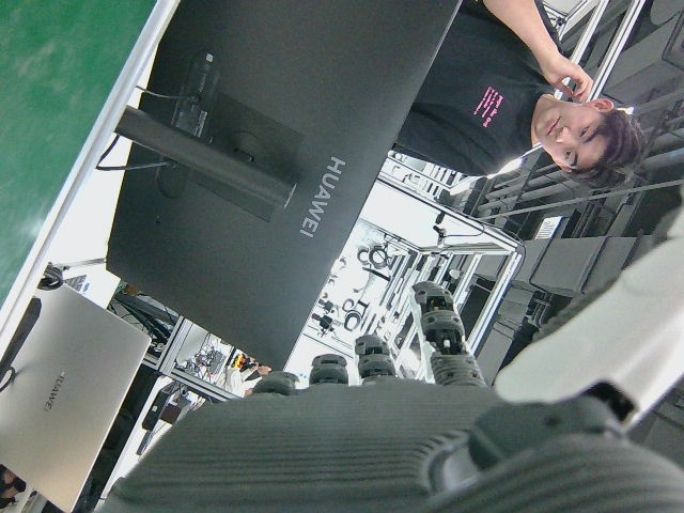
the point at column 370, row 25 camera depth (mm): 575
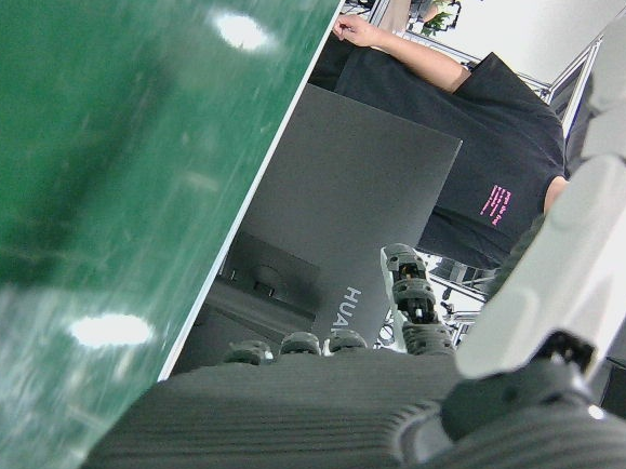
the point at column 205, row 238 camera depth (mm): 246
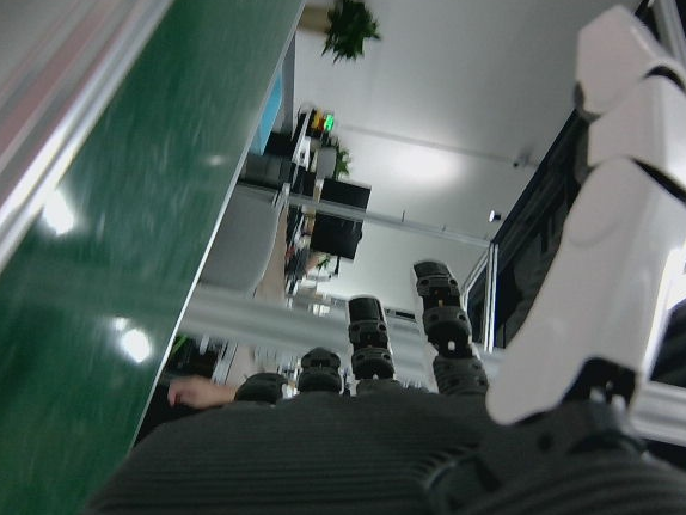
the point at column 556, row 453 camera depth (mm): 69
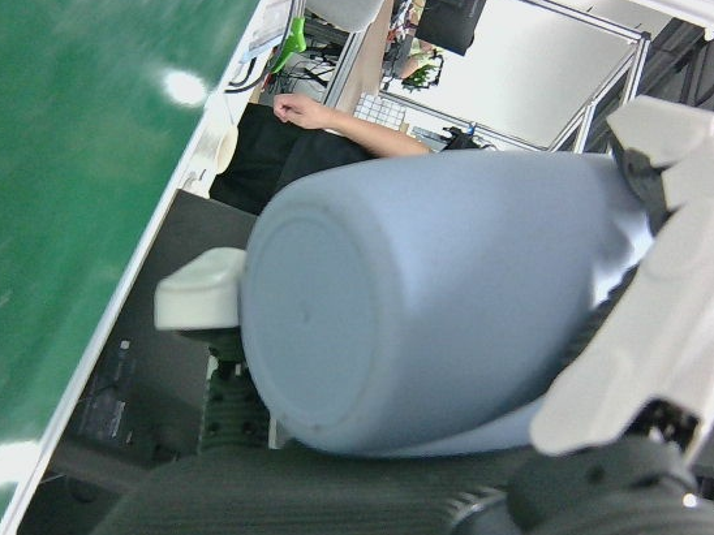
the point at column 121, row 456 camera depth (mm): 588
